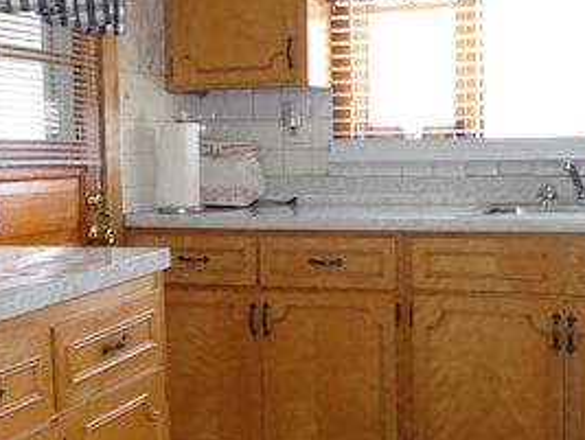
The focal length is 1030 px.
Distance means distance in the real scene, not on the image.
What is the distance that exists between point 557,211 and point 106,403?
1.93 meters

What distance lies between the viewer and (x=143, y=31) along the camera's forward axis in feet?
11.9

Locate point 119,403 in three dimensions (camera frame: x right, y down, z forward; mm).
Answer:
(-354, 376, 2086)

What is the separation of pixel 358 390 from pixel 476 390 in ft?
1.18

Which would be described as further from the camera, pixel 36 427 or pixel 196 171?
pixel 196 171

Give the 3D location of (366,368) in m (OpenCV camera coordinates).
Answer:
(0.23, 0.46, 3.22)

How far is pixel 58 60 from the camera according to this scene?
313 centimetres

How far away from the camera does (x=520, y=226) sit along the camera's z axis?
9.90ft

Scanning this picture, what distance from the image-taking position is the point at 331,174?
3.85 meters

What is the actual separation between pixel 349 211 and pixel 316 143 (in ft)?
1.15

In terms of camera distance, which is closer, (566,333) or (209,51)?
(566,333)

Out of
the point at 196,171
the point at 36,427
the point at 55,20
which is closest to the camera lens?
the point at 36,427

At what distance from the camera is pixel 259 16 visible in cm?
363

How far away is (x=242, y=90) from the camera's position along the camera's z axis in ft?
12.7

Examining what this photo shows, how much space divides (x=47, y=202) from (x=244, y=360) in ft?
2.67

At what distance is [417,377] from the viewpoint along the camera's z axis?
319cm

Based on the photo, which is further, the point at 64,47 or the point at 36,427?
the point at 64,47

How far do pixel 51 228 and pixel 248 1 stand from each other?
1.12 meters

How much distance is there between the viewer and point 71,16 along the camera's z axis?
9.92 ft

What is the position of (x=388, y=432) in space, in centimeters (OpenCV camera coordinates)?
(30, 66, 322)

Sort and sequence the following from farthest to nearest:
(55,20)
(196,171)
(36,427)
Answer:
(196,171) > (55,20) > (36,427)

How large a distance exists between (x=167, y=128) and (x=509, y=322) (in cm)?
132

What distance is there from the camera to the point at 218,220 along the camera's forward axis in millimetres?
3308
